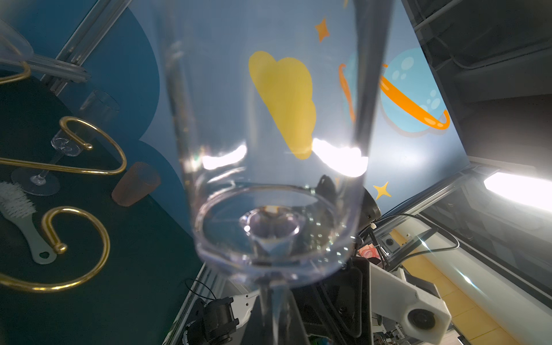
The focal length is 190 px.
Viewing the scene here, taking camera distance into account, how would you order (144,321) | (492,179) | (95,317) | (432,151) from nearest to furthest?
1. (95,317)
2. (144,321)
3. (492,179)
4. (432,151)

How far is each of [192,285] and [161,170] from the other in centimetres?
38.5

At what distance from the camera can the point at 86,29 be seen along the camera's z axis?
21.24 inches

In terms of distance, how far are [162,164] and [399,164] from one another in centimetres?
84.1

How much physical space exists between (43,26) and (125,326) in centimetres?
70.4

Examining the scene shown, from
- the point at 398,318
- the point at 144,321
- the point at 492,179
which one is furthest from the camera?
the point at 492,179

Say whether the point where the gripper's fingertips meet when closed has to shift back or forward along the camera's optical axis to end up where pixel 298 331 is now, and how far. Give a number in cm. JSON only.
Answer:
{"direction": "back", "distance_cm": 2.6}

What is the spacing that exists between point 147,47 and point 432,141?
95.0cm

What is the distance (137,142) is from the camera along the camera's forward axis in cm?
66.7

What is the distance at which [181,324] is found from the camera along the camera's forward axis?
1.672ft

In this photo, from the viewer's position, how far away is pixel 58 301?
1.127 ft

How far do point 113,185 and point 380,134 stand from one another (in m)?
0.85

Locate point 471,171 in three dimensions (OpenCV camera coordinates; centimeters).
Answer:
(68.2, -6.8, 66.2)

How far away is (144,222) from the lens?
0.59 m

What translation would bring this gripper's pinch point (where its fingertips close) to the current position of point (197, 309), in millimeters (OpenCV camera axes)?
(-208, 254, 448)

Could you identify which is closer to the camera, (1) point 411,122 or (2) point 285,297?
(2) point 285,297

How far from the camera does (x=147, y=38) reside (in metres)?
0.57

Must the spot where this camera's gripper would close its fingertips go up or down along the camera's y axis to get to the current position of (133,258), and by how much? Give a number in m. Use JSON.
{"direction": "down", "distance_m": 0.106}

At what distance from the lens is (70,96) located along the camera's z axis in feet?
2.03

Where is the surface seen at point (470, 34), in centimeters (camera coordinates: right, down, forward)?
(228.3, -170.7, 224.4)

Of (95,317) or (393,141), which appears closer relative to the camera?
(95,317)

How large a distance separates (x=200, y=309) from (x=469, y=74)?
326.9 centimetres

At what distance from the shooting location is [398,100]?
2.028 ft

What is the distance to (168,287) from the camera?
0.54 m

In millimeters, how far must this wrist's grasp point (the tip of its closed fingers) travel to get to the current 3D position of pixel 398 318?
162

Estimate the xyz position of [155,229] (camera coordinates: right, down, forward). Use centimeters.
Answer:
(-36.4, 10.7, 60.8)

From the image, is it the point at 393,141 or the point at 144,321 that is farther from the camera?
the point at 393,141
